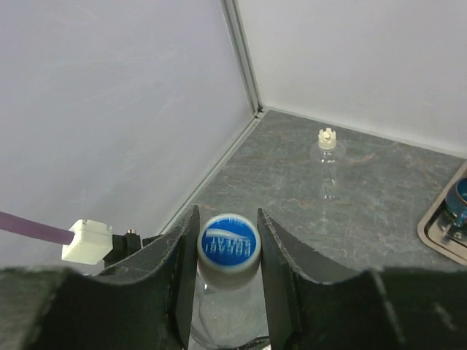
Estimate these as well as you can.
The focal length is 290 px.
width of the tiny cap located at (229, 242) in scene (centimetres) = 2.6
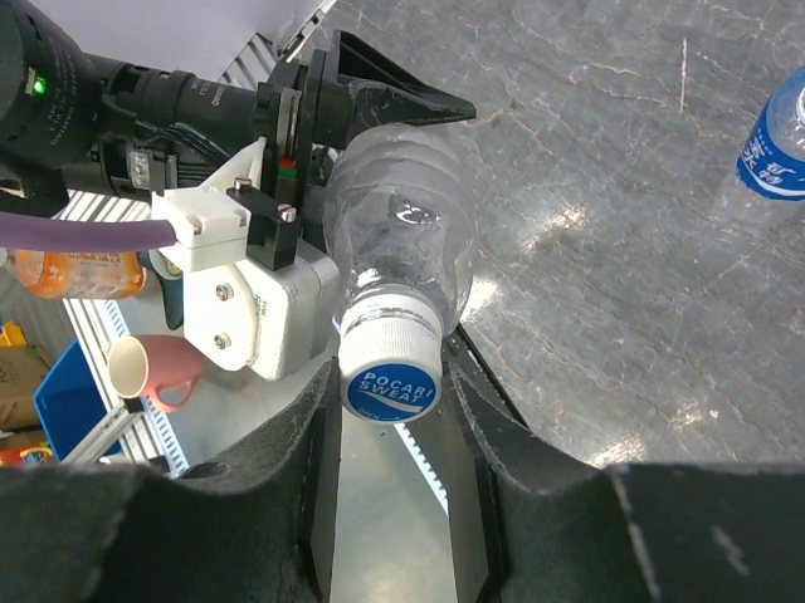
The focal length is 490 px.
width of the pink mug in scene (centimetres) = 8.2
